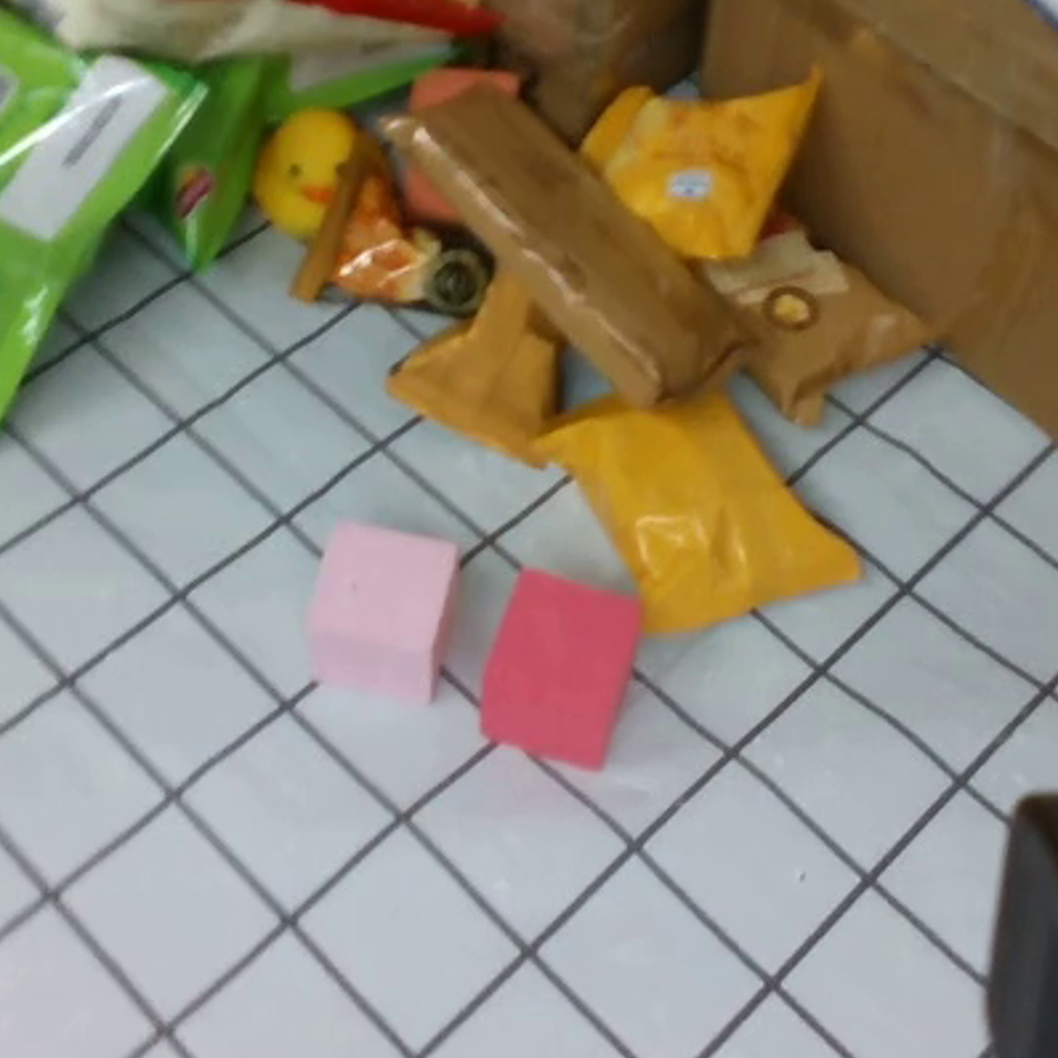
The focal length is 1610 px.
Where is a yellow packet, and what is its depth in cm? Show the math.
Pixel: (700, 168)
Opposite edges: (701, 103), (717, 259)
Size in pixels = √((717 - 701)² + (259 - 103)²) = 157 px
Actual size ≈ 5.0 cm
Depth = focal length · actual size / size in pixels = 1610 · 5.0 / 157 = 51.3 cm
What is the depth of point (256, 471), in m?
0.493
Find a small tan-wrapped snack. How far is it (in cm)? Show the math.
Pixel: (599, 272)
Opposite edges: (439, 107), (709, 386)
Size in pixels = √((709 - 439)² + (386 - 107)²) = 388 px
Actual size ≈ 11.8 cm
Depth = focal length · actual size / size in pixels = 1610 · 11.8 / 388 = 49.0 cm
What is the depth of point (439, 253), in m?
0.512
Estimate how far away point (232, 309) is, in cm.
52.8
